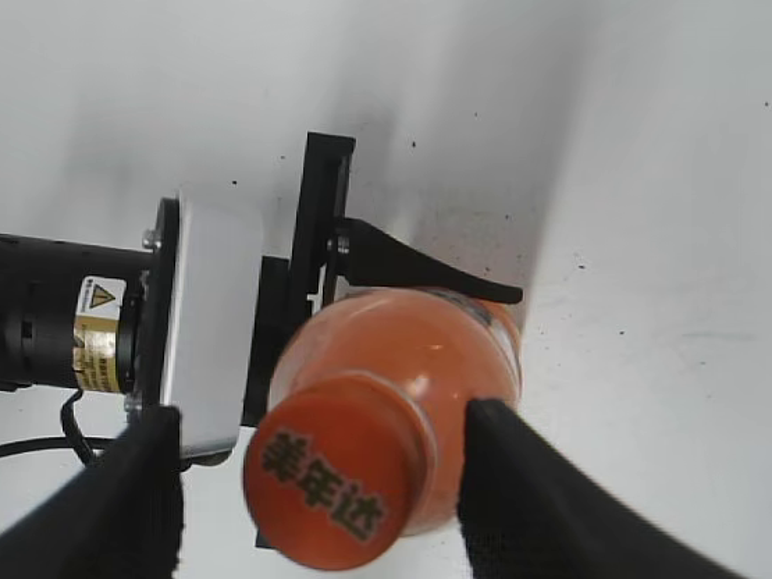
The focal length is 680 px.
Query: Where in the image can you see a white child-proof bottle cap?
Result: I can't see the white child-proof bottle cap here.
